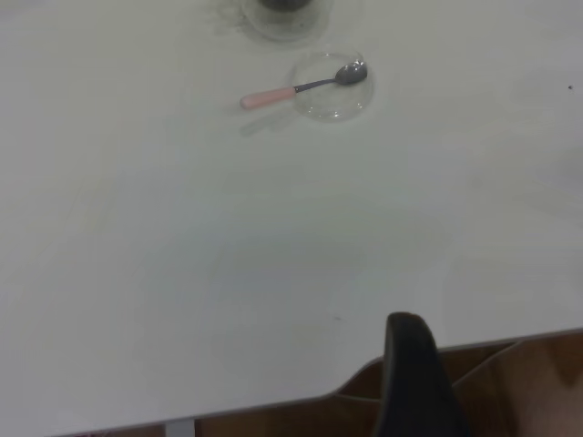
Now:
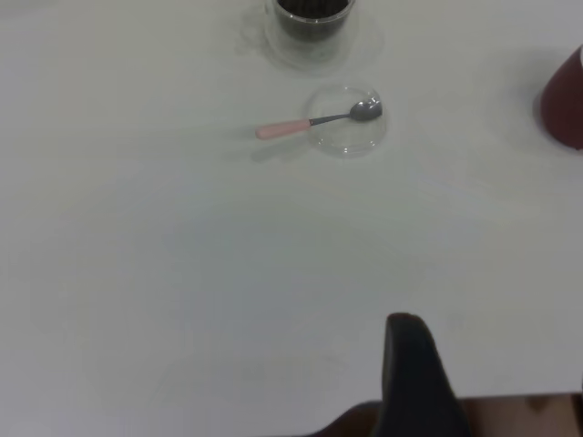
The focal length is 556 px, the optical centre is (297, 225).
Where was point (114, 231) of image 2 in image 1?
[110, 217]
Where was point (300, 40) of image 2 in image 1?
[277, 11]
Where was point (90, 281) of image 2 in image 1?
[90, 268]
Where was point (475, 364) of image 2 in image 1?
[486, 310]
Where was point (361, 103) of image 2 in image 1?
[346, 66]
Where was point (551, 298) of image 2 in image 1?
[558, 237]
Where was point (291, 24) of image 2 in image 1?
out of view
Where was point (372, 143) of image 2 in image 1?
[360, 105]
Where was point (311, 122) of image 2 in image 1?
[296, 89]
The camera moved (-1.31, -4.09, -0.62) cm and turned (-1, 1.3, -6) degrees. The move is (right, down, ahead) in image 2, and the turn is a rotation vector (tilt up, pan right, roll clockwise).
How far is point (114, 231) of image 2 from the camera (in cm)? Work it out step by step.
Match in image 1: (110, 217)
Lens distortion: small
With the camera's turn undone = (110, 217) rotated by (1, -1.3, 6) degrees = (98, 187)
Disparity in y = 187 - 231 = -44 px
Pixels from centre = 187 - 225 = -38 px
Depth = (focal length * move down - pixels from centre * move ahead) / disparity = (556 * (-4.09) - (-38) * (-0.62)) / (-44) = (-2274.04 - 23.56) / (-44) = -2297.6 / (-44) = 52.2 cm
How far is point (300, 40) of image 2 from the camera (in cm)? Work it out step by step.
Match in image 1: (277, 11)
Lens distortion: small
With the camera's turn undone = (277, 11) rotated by (1, -1.3, 6) degrees = (287, -2)
Disparity in y = -2 - 40 = -42 px
Pixels from centre = -2 - 225 = -227 px
Depth = (focal length * move down - pixels from centre * move ahead) / disparity = (556 * (-4.09) - (-227) * (-0.62)) / (-42) = (-2274.04 - 140.74) / (-42) = -2414.78 / (-42) = 57.5 cm
